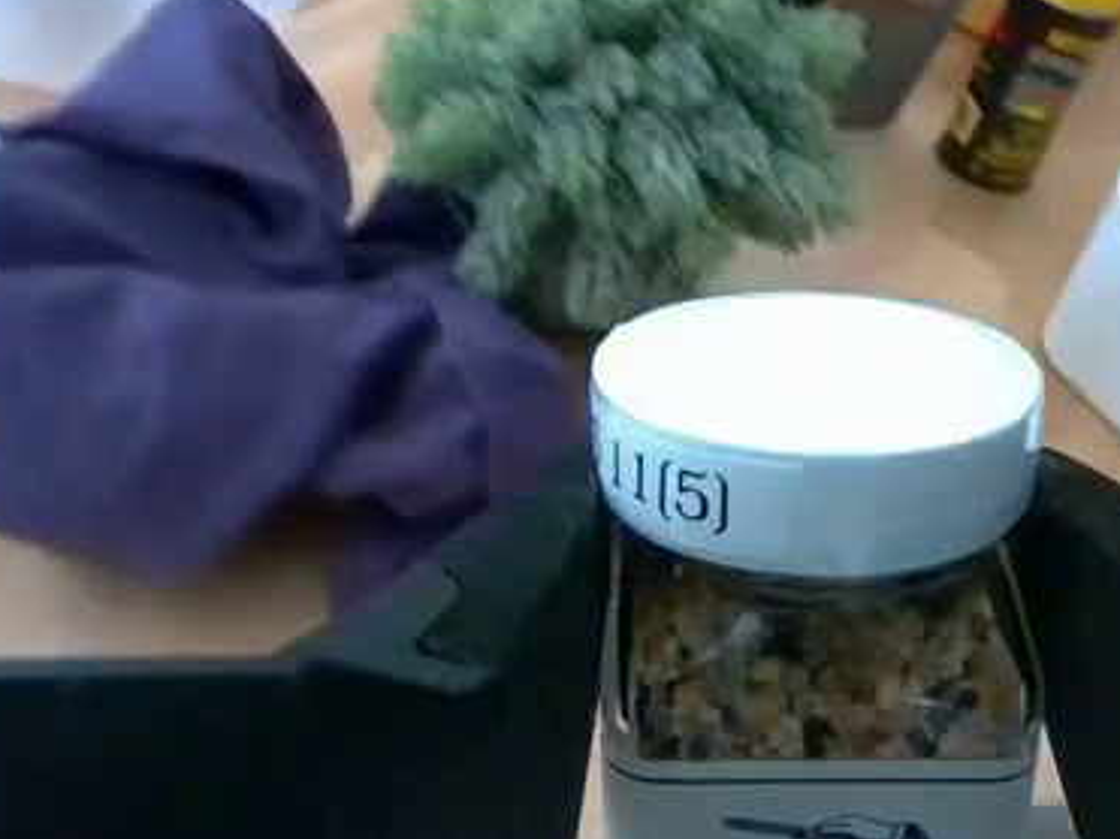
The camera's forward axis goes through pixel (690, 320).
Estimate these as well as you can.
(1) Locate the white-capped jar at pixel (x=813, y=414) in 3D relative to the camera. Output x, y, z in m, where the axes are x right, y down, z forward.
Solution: (0.010, 0.008, 0.084)
